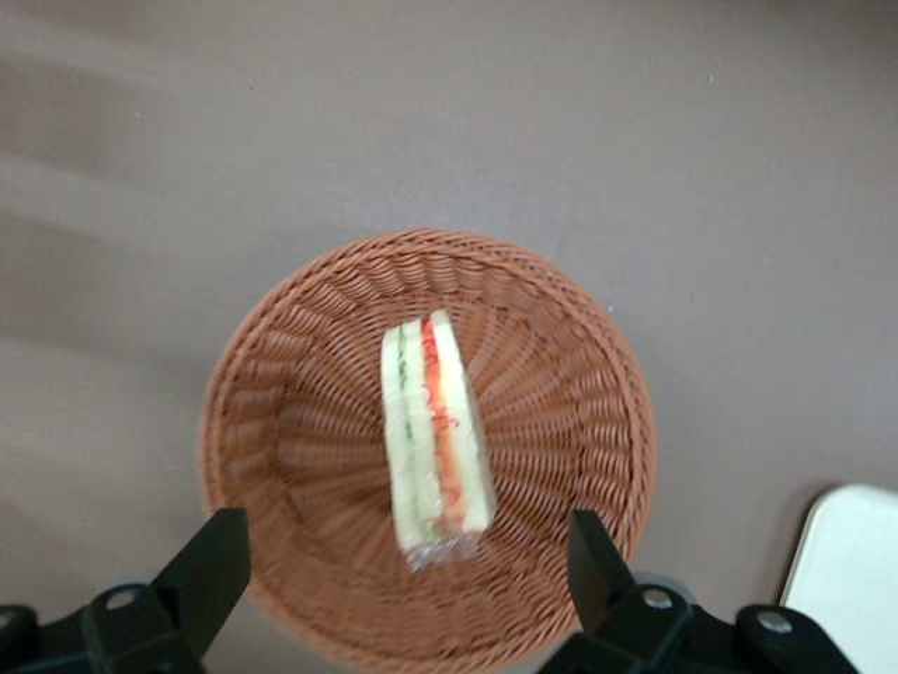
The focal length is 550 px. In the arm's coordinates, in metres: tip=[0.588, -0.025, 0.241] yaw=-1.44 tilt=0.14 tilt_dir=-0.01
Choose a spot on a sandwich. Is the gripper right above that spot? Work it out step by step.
Sandwich: pixel (430, 428)
Spot straight below the gripper: (424, 432)
Gap right in the image ≈ 0.003 m
Gap up in the image ≈ 0.002 m
Image right, in the arm's axes = (cos(yaw), sin(yaw)) = (cos(-1.44), sin(-1.44)) = (0.130, -0.991)
Image up, in the arm's axes = (-sin(yaw), cos(yaw)) = (0.991, 0.130)
Move = gap right × image right + gap up × image up = 0.003 × (0.130, -0.991) + 0.002 × (0.991, 0.130) = (0.002, -0.003) m
Target = tip + move = (0.588, -0.025) + (0.002, -0.003) = (0.590, -0.028) m
Length of the move = √(0.002² + (-0.003)²) = 0.004 m
Lined up (within 0.02 m)? 0.004 < 0.02, so yes
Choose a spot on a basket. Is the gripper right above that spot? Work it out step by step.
Basket: pixel (281, 407)
Spot straight below the gripper: (424, 432)
Gap right in the image ≈ -0.104 m
Gap up in the image ≈ 0.003 m
Image right, in the arm's axes = (cos(yaw), sin(yaw)) = (cos(-1.44), sin(-1.44)) = (0.130, -0.991)
Image up, in the arm's axes = (-sin(yaw), cos(yaw)) = (0.991, 0.130)
Move = gap right × image right + gap up × image up = -0.104 × (0.130, -0.991) + 0.003 × (0.991, 0.130) = (-0.011, 0.103) m
Target = tip + move = (0.588, -0.025) + (-0.011, 0.103) = (0.577, 0.078) m
Length of the move = √((-0.011)² + 0.103²) = 0.104 m
Lined up (within 0.02 m)? 0.104 ≥ 0.02, so no
